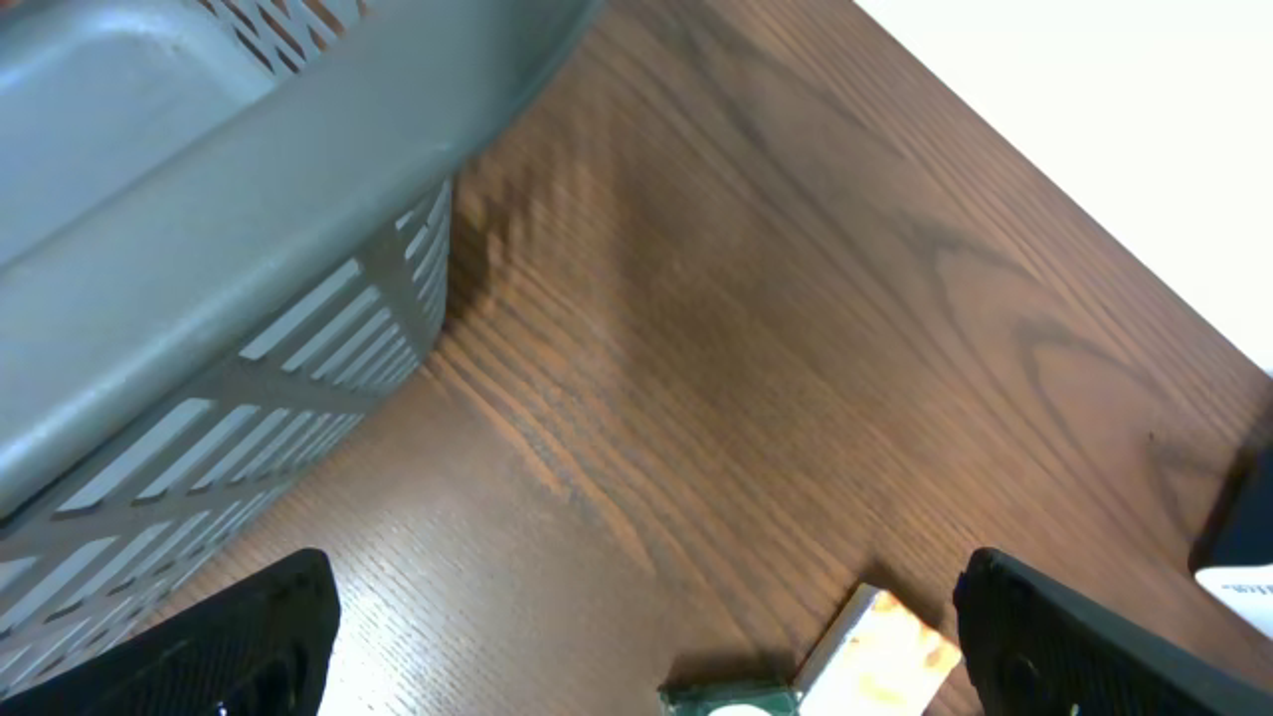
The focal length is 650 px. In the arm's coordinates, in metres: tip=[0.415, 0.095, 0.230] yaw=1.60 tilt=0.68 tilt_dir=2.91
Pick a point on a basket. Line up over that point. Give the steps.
Basket: pixel (241, 181)
Spot straight below the gripper: (541, 516)
Offset right in the picture ≈ -0.054 m
Offset up in the picture ≈ 0.051 m
Picture right, in the arm's axes = (cos(yaw), sin(yaw)) = (cos(1.60), sin(1.60)) = (-0.029, 1.000)
Picture up, in the arm's axes = (-sin(yaw), cos(yaw)) = (-1.000, -0.029)
Move = offset right × picture right + offset up × picture up = -0.054 × (-0.029, 1.000) + 0.051 × (-1.000, -0.029) = (-0.049, -0.055) m
Target = tip + move = (0.415, 0.095) + (-0.049, -0.055) = (0.366, 0.040) m
Distance to move = √((-0.049)² + (-0.055)²) = 0.074 m
Lined up to begin with (within 0.02 m)? 0.074 ≥ 0.02, so no
